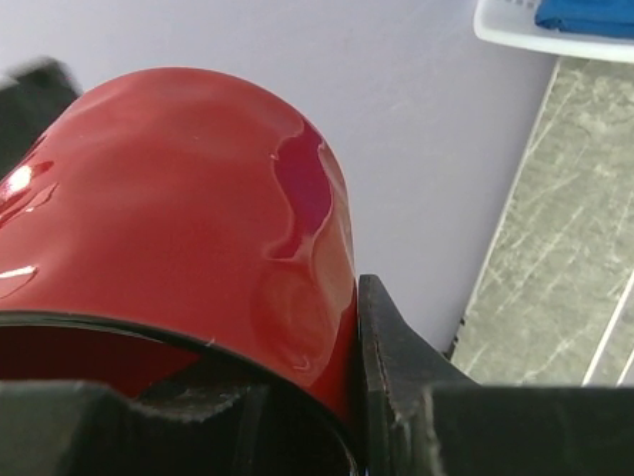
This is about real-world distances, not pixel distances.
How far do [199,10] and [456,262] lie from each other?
47.4 cm

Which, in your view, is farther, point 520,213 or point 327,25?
point 520,213

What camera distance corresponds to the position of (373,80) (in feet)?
2.226

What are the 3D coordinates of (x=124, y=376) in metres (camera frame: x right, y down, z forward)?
(-0.044, 0.032, 0.133)

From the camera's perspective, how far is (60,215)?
0.309 ft

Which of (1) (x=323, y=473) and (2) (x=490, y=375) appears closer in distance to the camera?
(1) (x=323, y=473)

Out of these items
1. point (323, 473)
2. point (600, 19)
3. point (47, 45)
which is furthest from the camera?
point (47, 45)

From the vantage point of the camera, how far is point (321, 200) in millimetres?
117

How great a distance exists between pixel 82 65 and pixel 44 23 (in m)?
0.053

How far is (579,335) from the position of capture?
56.2 centimetres

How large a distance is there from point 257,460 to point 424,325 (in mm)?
793

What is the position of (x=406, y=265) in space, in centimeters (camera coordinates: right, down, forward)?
(12.6, 3.8, 78.9)

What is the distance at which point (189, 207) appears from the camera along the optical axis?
0.096m

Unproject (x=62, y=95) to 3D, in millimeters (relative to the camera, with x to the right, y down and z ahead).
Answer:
(-110, -62, 248)

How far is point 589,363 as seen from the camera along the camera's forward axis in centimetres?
54.2

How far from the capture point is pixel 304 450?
110mm

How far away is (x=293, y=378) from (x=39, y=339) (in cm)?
6.8

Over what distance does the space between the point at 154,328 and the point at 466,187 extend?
28.23 inches

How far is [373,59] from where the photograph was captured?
668 millimetres

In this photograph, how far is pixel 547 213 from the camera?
0.638 meters

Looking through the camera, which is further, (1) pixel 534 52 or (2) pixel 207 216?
(1) pixel 534 52

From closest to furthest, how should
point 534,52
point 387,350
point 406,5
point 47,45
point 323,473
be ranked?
1. point 387,350
2. point 323,473
3. point 47,45
4. point 406,5
5. point 534,52

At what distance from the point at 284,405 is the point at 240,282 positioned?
0.020 metres
